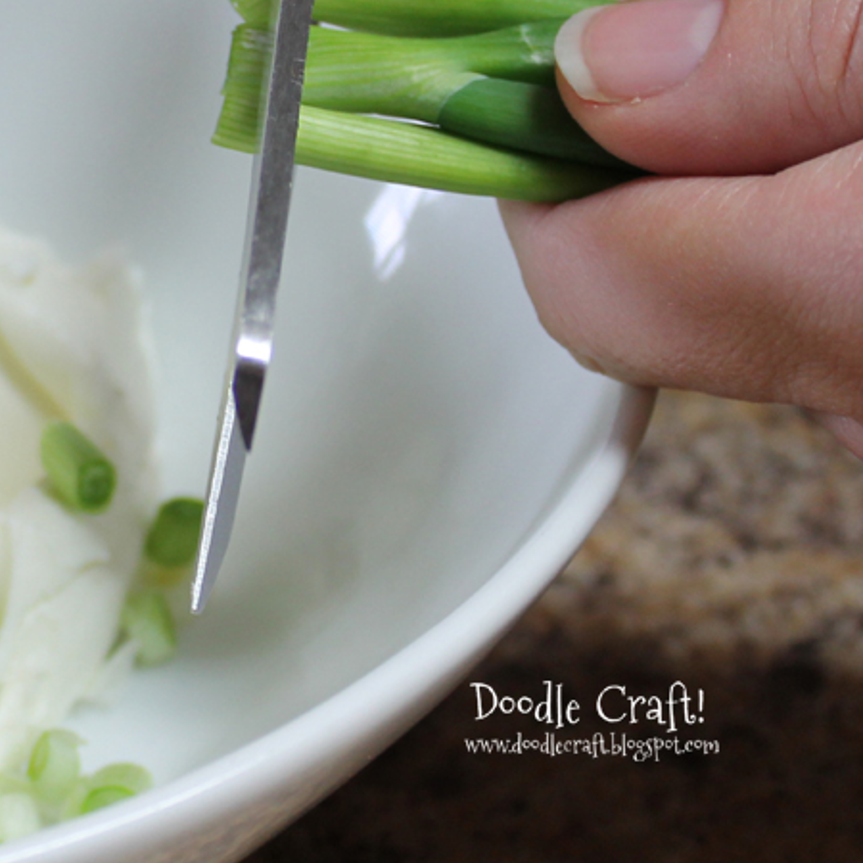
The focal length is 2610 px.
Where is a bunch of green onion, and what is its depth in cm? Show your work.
Position in the image: (419, 79)
Edge pixels: (242, 25), (633, 171)
Apparent size = √((633 - 242)² + (171 - 25)²) = 417 px
True size ≈ 4.6 cm
Distance = focal length × true size / apparent size = 2610 × 4.6 / 417 = 28.8 cm
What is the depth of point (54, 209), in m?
0.369
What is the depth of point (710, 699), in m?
0.329
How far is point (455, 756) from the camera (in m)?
0.320
